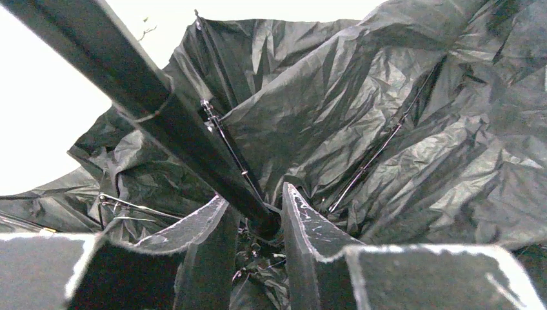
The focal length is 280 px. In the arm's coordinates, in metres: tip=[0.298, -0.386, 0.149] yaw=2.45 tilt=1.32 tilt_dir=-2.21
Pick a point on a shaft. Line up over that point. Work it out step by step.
Shaft: at (161, 110)
Where the gripper would land: (295, 229)
Offset right in the picture ≈ 0.006 m (as if seen from straight overhead; perspective puts the point's pixel left of the landing spot)
Offset up in the picture ≈ -0.016 m (as if seen from straight overhead; perspective puts the point's pixel above the landing spot)
Picture right, in the arm's axes = (cos(yaw), sin(yaw)) = (cos(2.45), sin(2.45)) = (-0.770, 0.638)
Picture up, in the arm's axes = (-sin(yaw), cos(yaw)) = (-0.638, -0.770)
Move = offset right · picture right + offset up · picture up = 0.006 · (-0.770, 0.638) + (-0.016) · (-0.638, -0.770) = (0.006, 0.016) m
New position = tip + move = (0.298, -0.386) + (0.006, 0.016) = (0.304, -0.370) m
Distance to move = √(0.006² + 0.016²) = 0.017 m
Lined up already (within 0.02 m)? 0.017 < 0.02, so yes
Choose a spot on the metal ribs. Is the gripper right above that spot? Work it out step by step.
Metal ribs: at (375, 155)
Where the gripper would land: (295, 229)
Offset right in the picture ≈ 0.079 m
Offset up in the picture ≈ 0.066 m
Picture right, in the arm's axes = (cos(yaw), sin(yaw)) = (cos(2.45), sin(2.45)) = (-0.770, 0.638)
Picture up, in the arm's axes = (-sin(yaw), cos(yaw)) = (-0.638, -0.770)
Move = offset right · picture right + offset up · picture up = 0.079 · (-0.770, 0.638) + 0.066 · (-0.638, -0.770) = (-0.103, 0.000) m
New position = tip + move = (0.298, -0.386) + (-0.103, 0.000) = (0.195, -0.386) m
Distance to move = √((-0.103)² + 0.000²) = 0.103 m
Lined up (within 0.02 m)? 0.103 ≥ 0.02, so no
